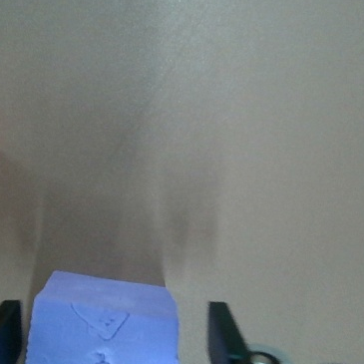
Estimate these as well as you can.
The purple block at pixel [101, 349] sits 0.023 metres from the gripper's fingertips.
